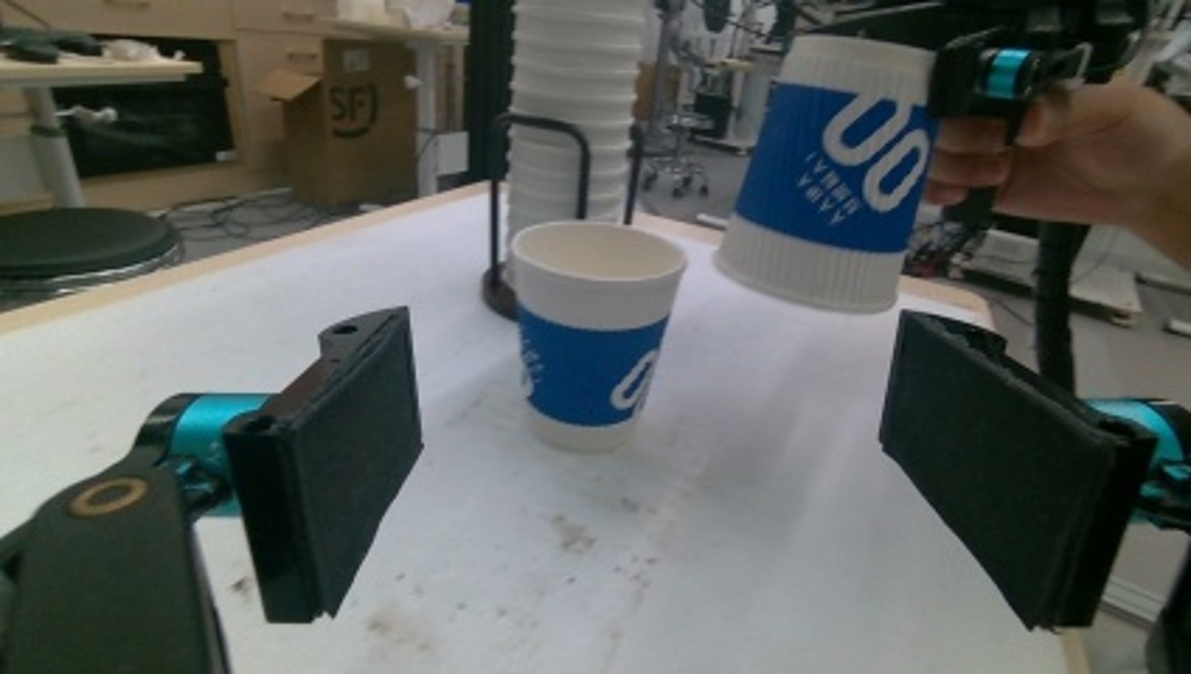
**check: width of the paper cup at (821, 223) < 0.045 meters? Answer in JSON.**
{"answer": false}

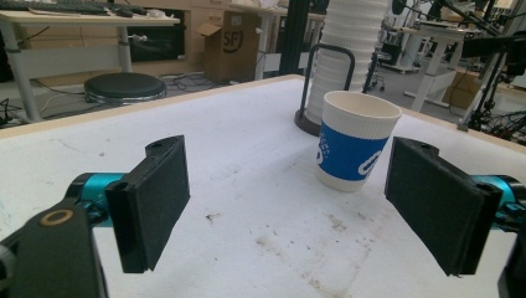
**check: width of the cup < 0.1 meters? Answer in JSON.**
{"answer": true}

